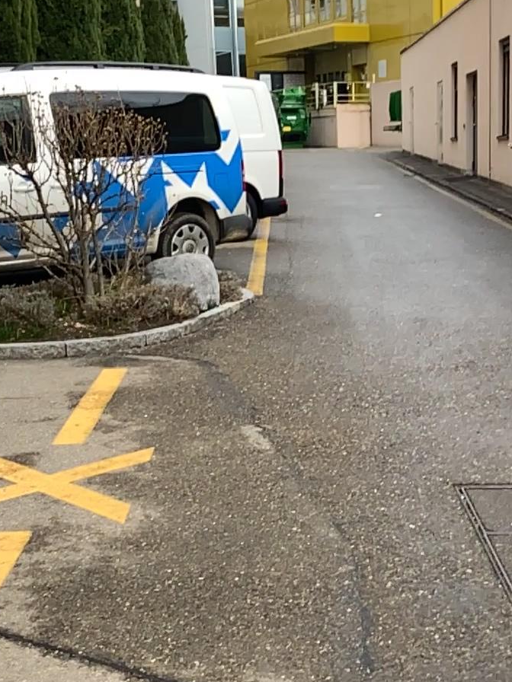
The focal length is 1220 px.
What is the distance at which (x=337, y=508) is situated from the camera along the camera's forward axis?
181 inches

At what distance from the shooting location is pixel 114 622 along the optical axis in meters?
3.64

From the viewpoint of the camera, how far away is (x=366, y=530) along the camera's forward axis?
4365mm

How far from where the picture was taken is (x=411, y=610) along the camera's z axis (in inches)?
145

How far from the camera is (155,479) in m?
4.95
